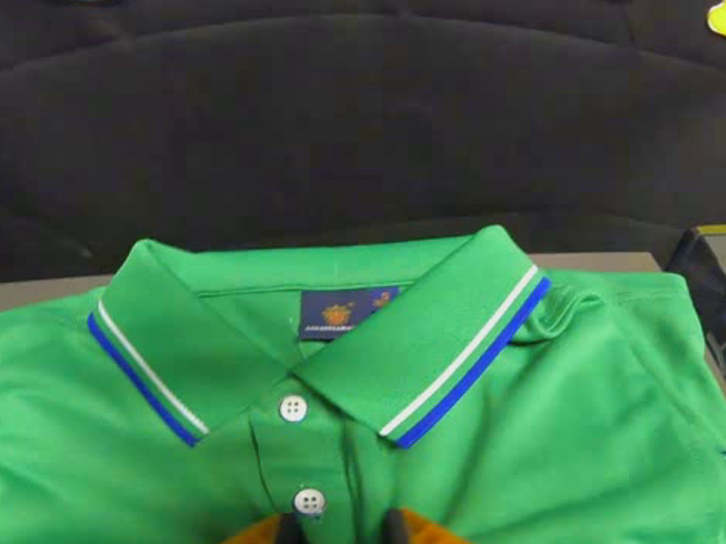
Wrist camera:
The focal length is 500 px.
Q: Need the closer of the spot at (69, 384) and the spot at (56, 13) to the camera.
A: spot at (69, 384)
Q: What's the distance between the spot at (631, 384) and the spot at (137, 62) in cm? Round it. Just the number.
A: 63
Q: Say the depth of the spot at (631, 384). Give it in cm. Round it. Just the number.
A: 19
